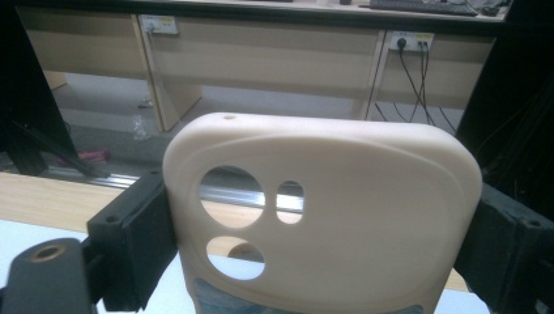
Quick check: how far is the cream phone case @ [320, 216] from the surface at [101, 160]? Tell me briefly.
171 cm
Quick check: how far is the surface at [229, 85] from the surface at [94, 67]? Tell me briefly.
78 cm
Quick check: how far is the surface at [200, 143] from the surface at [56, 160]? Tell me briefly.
167 cm
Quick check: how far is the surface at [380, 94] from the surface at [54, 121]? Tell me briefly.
153 cm
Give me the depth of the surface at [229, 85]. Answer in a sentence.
It's 157 cm away.
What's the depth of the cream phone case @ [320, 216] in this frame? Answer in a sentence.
It's about 7 cm away.
